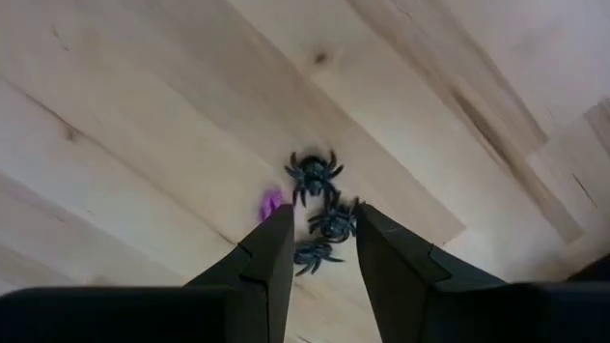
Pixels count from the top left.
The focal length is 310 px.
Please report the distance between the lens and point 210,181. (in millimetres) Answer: About 157 millimetres.
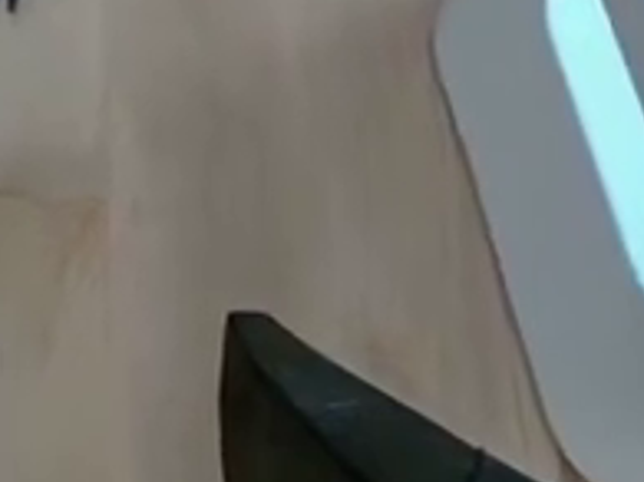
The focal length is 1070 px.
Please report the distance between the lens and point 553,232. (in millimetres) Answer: About 213 millimetres.
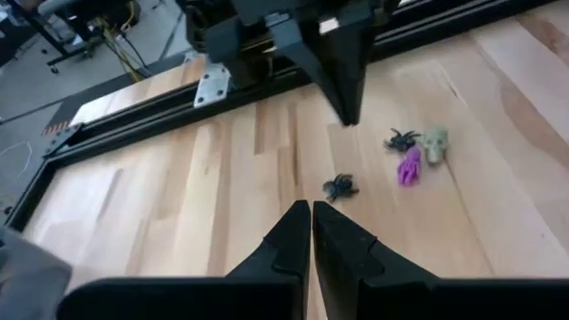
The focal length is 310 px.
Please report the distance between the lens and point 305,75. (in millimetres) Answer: About 379 millimetres.
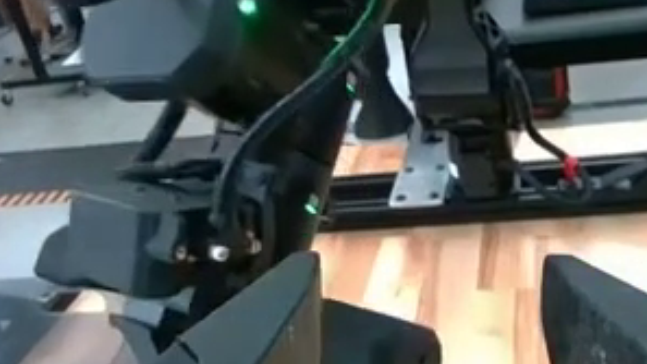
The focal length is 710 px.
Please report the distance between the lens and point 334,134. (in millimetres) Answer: About 312 millimetres.
